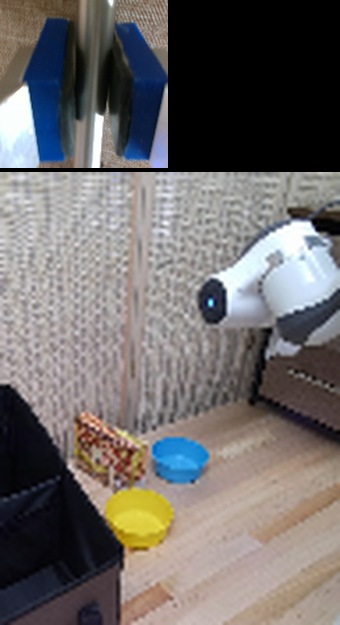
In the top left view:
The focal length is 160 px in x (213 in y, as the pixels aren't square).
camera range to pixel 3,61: 24.8 centimetres
